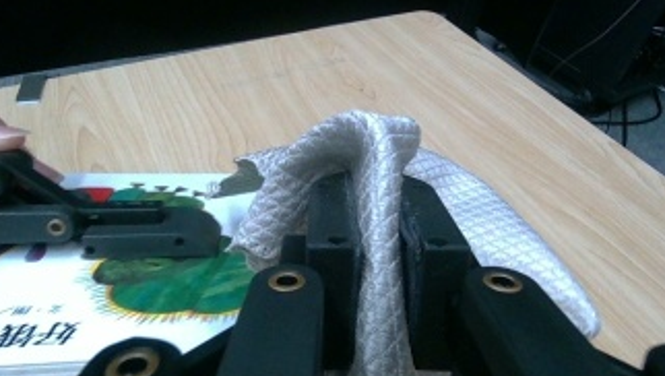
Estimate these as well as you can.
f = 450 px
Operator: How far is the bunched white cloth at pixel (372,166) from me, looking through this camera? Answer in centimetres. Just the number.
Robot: 9.4
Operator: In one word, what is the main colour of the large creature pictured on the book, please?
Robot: Green
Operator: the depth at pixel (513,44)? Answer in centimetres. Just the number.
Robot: 146.0
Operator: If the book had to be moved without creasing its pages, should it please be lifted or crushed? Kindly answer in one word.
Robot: Lifted
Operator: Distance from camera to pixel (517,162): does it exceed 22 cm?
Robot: yes
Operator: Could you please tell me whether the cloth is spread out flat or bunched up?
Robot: The cloth is bunched up, with part of it pinched between the gripper's jaws.
